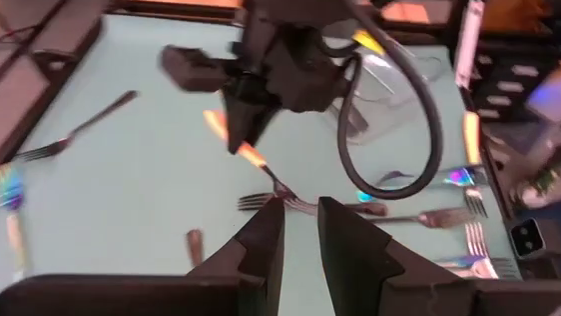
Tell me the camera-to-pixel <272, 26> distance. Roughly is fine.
10 in
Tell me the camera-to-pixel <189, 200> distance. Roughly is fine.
18 in
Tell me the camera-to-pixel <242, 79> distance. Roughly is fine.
11 in
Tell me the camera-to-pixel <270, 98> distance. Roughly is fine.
12 in
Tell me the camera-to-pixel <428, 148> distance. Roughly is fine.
21 in
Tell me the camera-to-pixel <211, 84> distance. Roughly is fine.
10 in
